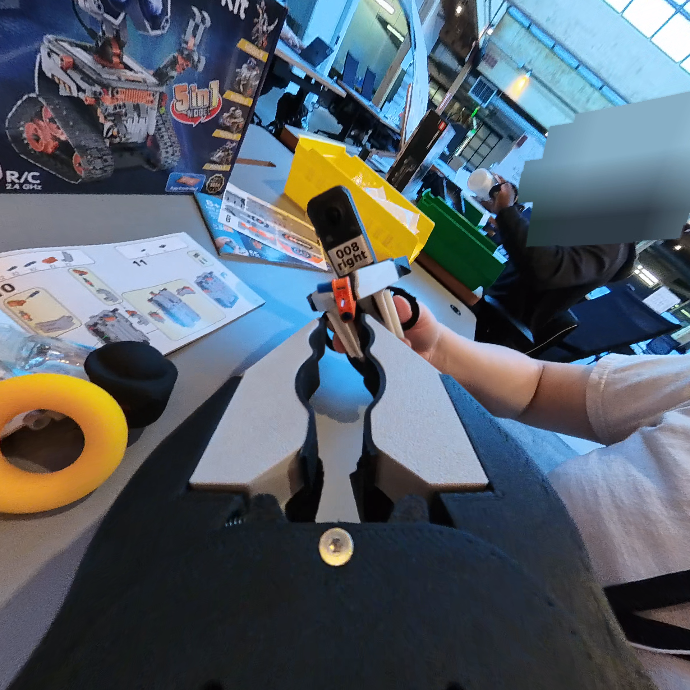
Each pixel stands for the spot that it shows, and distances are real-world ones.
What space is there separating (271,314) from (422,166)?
42.03 inches

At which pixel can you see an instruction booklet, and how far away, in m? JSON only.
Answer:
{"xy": [123, 284], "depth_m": 0.249}

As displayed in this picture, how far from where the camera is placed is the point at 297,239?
476 mm

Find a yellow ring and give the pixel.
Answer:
[56, 440]

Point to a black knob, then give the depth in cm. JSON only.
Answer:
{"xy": [130, 377], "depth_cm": 16.6}

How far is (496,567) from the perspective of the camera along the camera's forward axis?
0.156 ft

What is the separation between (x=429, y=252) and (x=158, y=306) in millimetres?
703

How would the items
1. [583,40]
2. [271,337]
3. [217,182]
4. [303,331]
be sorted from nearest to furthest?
[303,331] < [271,337] < [217,182] < [583,40]

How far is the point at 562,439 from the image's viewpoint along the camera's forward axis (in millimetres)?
2273

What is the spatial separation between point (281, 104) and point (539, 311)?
3.216 m

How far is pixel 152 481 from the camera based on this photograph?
65mm

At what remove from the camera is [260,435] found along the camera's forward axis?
7.5cm

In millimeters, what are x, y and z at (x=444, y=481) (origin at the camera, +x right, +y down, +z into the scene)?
(22, 30, 64)

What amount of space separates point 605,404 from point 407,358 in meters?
0.349

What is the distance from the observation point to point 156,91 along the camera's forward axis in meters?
0.271

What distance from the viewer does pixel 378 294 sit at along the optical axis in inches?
7.44

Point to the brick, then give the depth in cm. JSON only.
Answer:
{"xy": [344, 298], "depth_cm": 14.4}

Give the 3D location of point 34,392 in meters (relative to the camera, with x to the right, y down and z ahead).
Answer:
(-0.146, 0.022, 0.136)

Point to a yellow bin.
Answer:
(358, 201)

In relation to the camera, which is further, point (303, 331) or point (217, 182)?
point (217, 182)

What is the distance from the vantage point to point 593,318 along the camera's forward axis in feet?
3.943

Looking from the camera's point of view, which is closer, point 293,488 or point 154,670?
point 154,670
